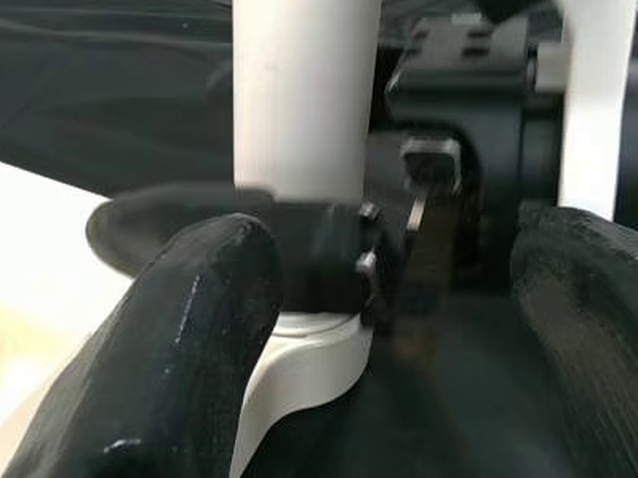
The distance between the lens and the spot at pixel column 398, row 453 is 21.5 centimeters.
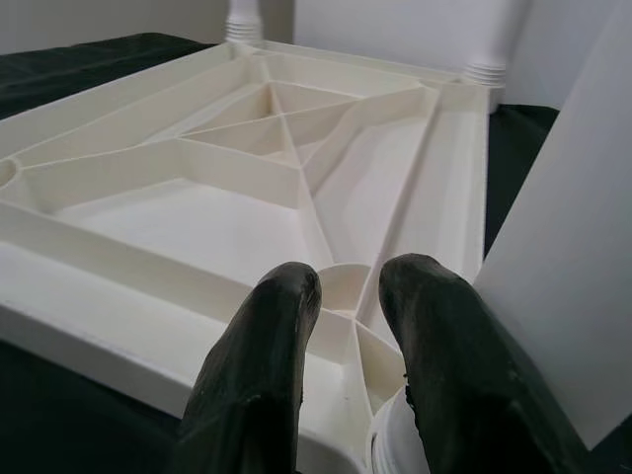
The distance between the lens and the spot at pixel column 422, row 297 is 7.6 centimeters.
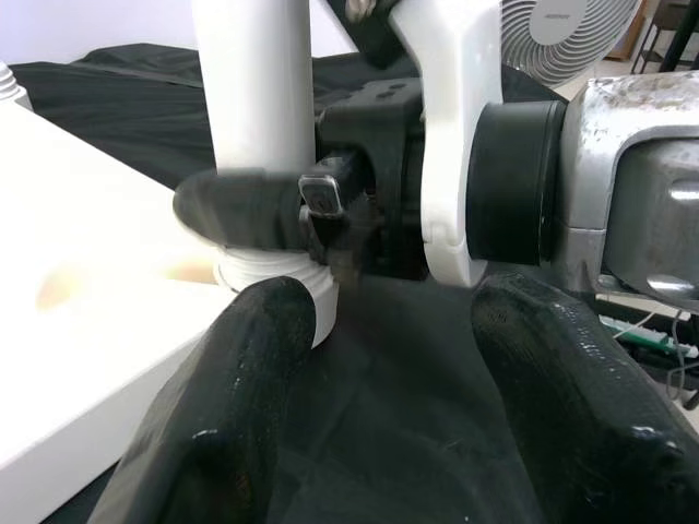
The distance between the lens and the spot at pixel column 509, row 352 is 8.0 centimeters.
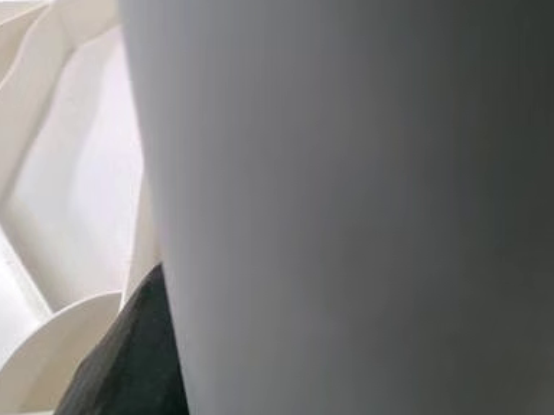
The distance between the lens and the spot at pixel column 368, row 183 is 5.0 centimeters.
